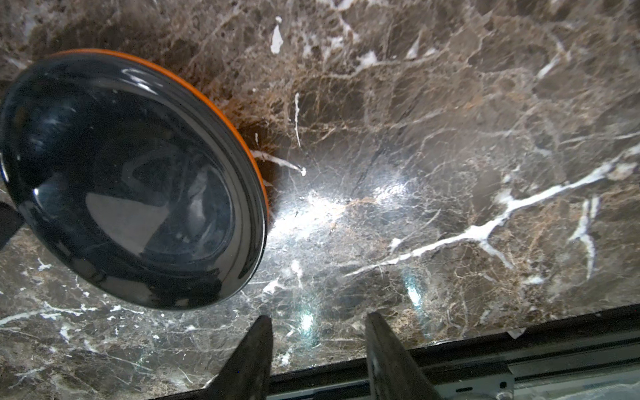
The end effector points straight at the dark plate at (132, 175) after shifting 11.5 centimeters left and 3.7 centimeters up.
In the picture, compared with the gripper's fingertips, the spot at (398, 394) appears lower.
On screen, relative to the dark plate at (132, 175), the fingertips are lower.
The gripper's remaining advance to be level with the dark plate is 7.0 centimeters.
